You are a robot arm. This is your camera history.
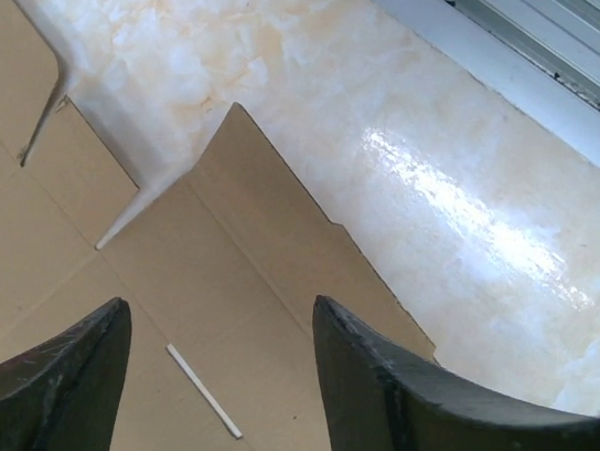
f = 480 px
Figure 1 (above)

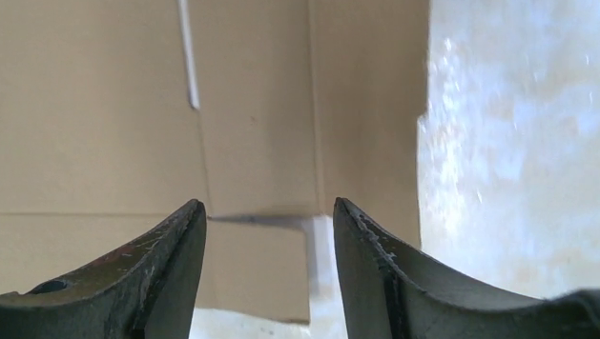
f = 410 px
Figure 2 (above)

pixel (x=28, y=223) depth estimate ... 25.1 centimeters
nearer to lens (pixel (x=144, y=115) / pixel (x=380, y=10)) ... pixel (x=380, y=10)
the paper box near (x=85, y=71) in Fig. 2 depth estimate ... 21.3 centimeters
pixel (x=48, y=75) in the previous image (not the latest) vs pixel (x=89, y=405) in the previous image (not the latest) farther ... pixel (x=48, y=75) in the previous image (not the latest)
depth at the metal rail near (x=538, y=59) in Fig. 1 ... 22.9 centimeters
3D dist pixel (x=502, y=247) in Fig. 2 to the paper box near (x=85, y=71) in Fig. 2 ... 23.8 centimeters
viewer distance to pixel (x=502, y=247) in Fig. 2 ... 21.7 centimeters
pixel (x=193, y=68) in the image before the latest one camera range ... 22.5 centimeters
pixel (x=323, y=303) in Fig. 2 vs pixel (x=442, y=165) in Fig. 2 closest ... pixel (x=442, y=165) in Fig. 2
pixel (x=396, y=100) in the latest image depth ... 19.9 centimeters
